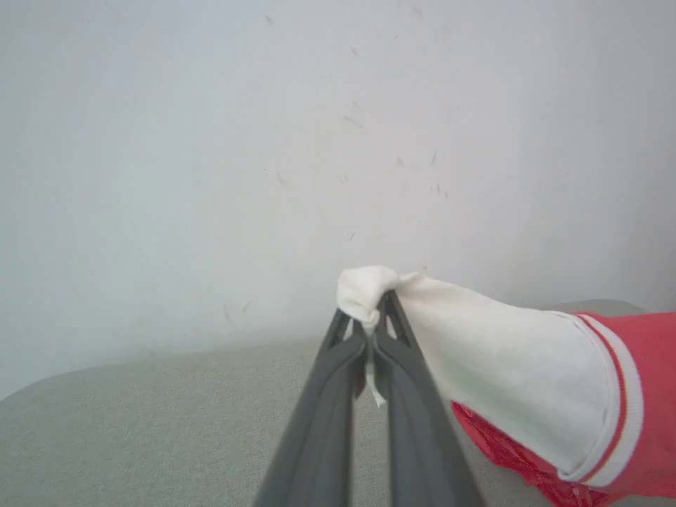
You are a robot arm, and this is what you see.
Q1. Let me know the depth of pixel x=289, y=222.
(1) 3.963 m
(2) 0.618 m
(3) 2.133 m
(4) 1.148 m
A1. 2

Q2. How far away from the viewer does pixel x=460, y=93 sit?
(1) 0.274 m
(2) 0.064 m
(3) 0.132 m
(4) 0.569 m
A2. 4

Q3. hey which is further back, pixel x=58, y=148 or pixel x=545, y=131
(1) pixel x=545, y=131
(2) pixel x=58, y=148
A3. 1

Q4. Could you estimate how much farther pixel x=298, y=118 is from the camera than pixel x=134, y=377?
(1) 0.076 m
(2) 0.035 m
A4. 1

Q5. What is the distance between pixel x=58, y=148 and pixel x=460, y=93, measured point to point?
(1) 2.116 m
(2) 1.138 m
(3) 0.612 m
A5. 3

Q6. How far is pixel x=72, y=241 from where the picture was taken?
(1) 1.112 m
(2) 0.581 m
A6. 2

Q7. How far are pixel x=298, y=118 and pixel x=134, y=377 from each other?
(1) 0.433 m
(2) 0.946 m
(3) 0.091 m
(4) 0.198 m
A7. 1

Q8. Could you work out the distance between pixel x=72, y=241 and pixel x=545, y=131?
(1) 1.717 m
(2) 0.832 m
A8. 2

